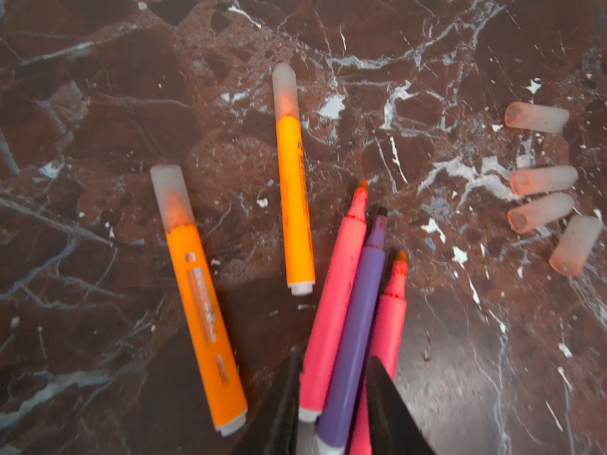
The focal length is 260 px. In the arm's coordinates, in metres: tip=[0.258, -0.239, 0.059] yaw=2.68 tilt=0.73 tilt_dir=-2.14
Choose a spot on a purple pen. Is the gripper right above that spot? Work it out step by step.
Purple pen: pixel (335, 419)
Where the gripper would land: (324, 353)
Offset right in the image ≈ 0.006 m
Offset up in the image ≈ -0.028 m
Image right, in the arm's axes = (cos(yaw), sin(yaw)) = (cos(2.68), sin(2.68)) = (-0.895, 0.445)
Image up, in the arm's axes = (-sin(yaw), cos(yaw)) = (-0.445, -0.895)
Move = offset right × image right + offset up × image up = 0.006 × (-0.895, 0.445) + (-0.028) × (-0.445, -0.895) = (0.007, 0.028) m
New position = tip + move = (0.258, -0.239) + (0.007, 0.028) = (0.265, -0.211) m
Length of the move = √(0.007² + 0.028²) = 0.029 m
Lined up (within 0.02 m)? 0.029 ≥ 0.02, so no
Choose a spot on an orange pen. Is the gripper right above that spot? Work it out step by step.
Orange pen: pixel (214, 354)
Where the gripper would land: (324, 353)
Offset right in the image ≈ -0.055 m
Offset up in the image ≈ 0.001 m
Image right, in the arm's axes = (cos(yaw), sin(yaw)) = (cos(2.68), sin(2.68)) = (-0.895, 0.445)
Image up, in the arm's axes = (-sin(yaw), cos(yaw)) = (-0.445, -0.895)
Move = offset right × image right + offset up × image up = -0.055 × (-0.895, 0.445) + 0.001 × (-0.445, -0.895) = (0.049, -0.025) m
New position = tip + move = (0.258, -0.239) + (0.049, -0.025) = (0.307, -0.264) m
Length of the move = √(0.049² + (-0.025)²) = 0.055 m
Lined up (within 0.02 m)? 0.055 ≥ 0.02, so no
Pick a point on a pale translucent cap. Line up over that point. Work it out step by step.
Pale translucent cap: pixel (169, 184)
Where the gripper would land: (324, 353)
Offset right in the image ≈ -0.088 m
Offset up in the image ≈ 0.085 m
Image right, in the arm's axes = (cos(yaw), sin(yaw)) = (cos(2.68), sin(2.68)) = (-0.895, 0.445)
Image up, in the arm's axes = (-sin(yaw), cos(yaw)) = (-0.445, -0.895)
Move = offset right × image right + offset up × image up = -0.088 × (-0.895, 0.445) + 0.085 × (-0.445, -0.895) = (0.041, -0.115) m
New position = tip + move = (0.258, -0.239) + (0.041, -0.115) = (0.299, -0.354) m
Length of the move = √(0.041² + (-0.115)²) = 0.122 m
Already lined up (within 0.02 m)? 0.122 ≥ 0.02, so no
